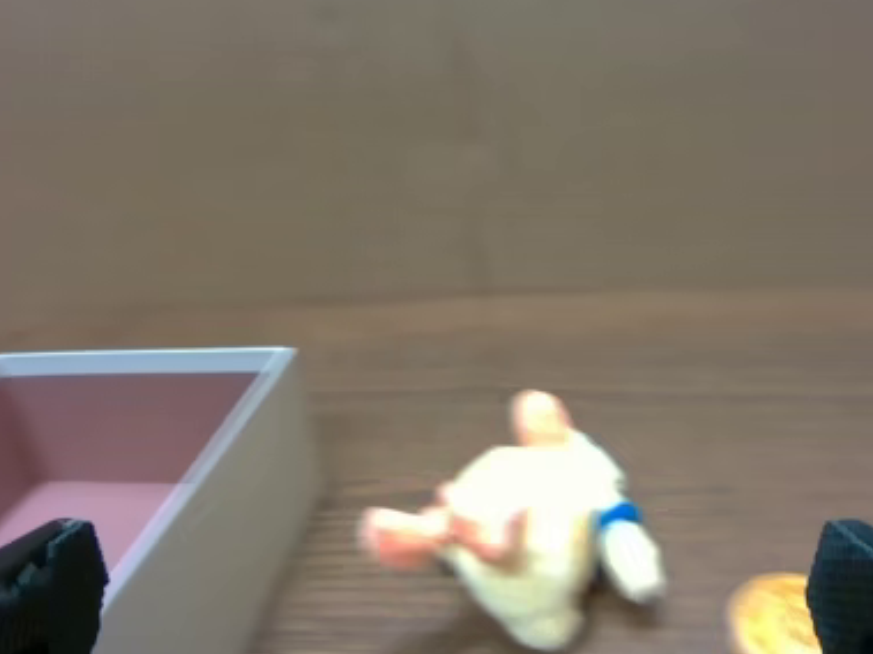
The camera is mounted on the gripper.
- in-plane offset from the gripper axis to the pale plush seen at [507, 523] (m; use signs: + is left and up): (-0.021, -0.117)
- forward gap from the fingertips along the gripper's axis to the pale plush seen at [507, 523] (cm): 13.8
